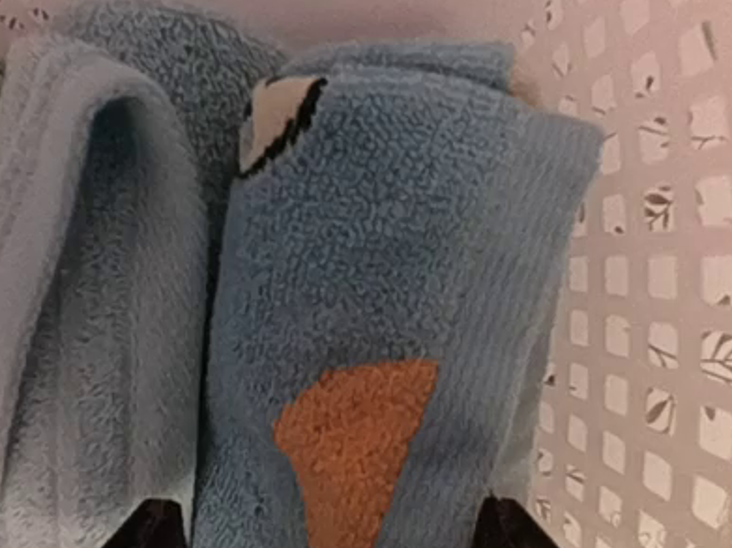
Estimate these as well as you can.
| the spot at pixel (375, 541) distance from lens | 3.7 inches |
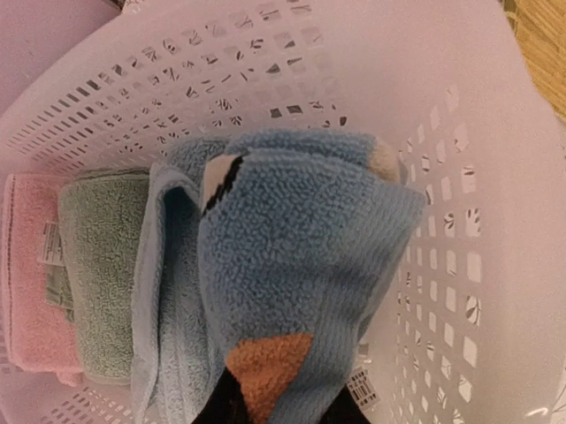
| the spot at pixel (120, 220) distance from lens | 6.3 inches |
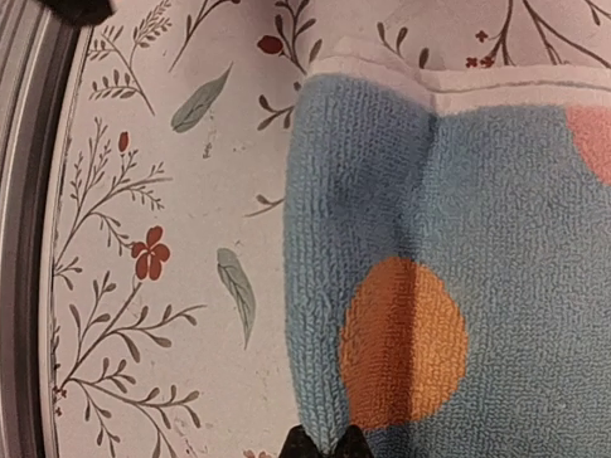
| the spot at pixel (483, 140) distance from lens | 4.3 inches |
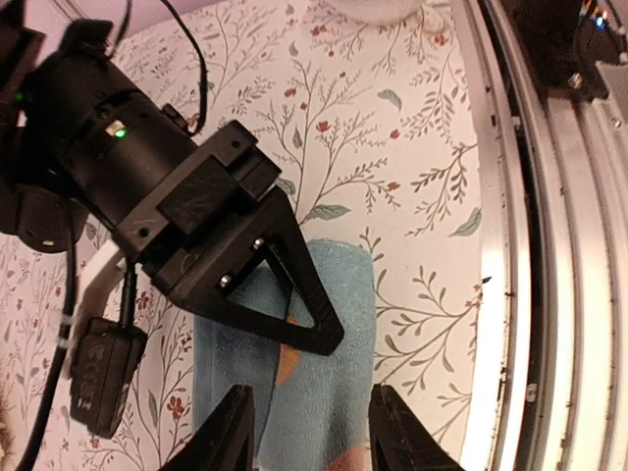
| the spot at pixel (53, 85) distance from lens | 4.5 inches |
